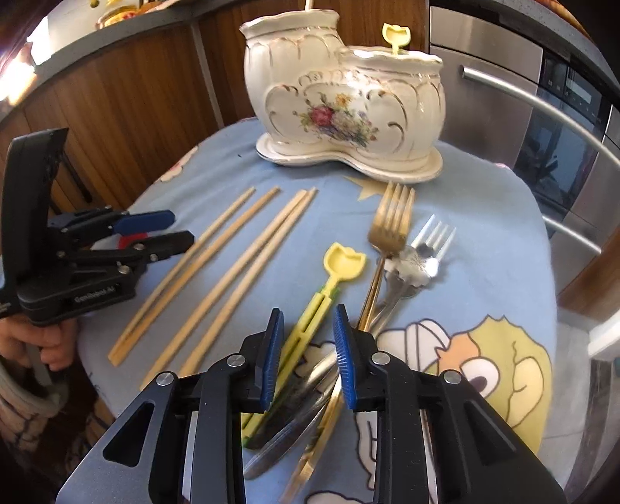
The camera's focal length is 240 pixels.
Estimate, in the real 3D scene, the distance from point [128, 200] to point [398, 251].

48.1 cm

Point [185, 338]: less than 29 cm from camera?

yes

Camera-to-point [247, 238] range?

17.5 cm

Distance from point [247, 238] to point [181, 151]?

42.8 cm

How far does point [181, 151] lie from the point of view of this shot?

44.5 cm

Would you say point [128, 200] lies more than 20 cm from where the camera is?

yes

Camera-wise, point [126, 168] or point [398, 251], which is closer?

point [398, 251]

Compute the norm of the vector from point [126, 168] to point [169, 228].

30.1 cm

